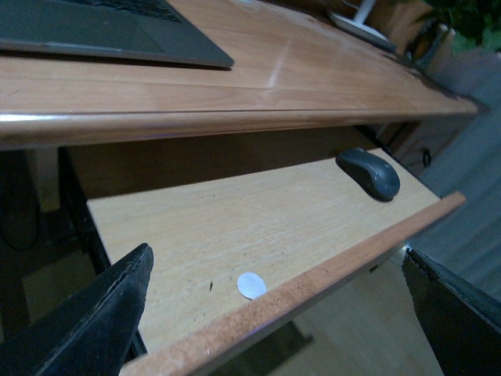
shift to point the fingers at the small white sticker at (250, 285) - Left 8 mm and down 117 mm.
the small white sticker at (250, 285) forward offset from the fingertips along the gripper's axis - 99 mm.
